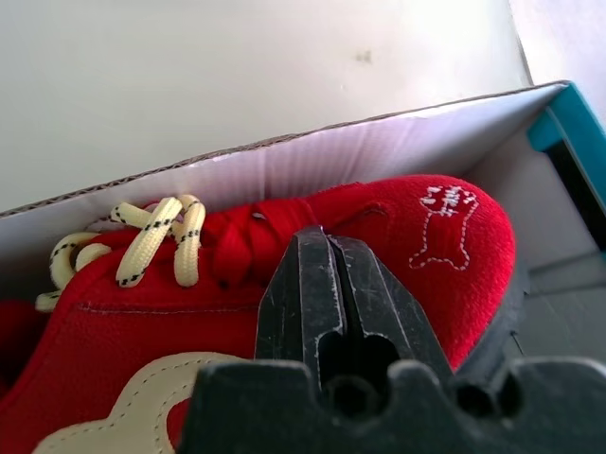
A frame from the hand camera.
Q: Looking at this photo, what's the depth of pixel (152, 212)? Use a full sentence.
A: The distance from the camera to pixel (152, 212) is 10.7 centimeters.
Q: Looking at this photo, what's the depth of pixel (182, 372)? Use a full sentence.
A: The distance from the camera to pixel (182, 372) is 9.2 centimeters.
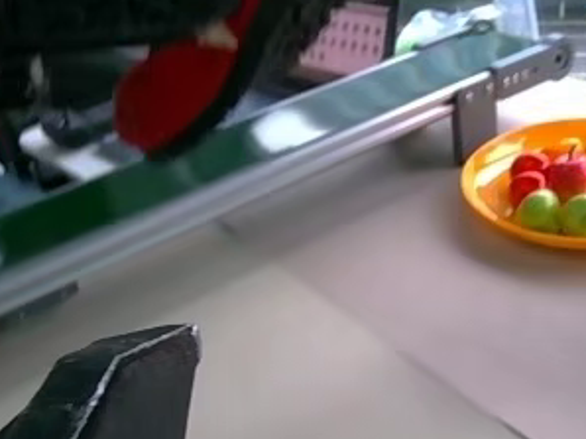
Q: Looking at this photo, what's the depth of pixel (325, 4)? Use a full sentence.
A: The distance from the camera to pixel (325, 4) is 28.7 centimeters.
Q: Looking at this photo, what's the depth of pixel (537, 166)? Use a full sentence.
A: The distance from the camera to pixel (537, 166) is 56.9 centimeters.
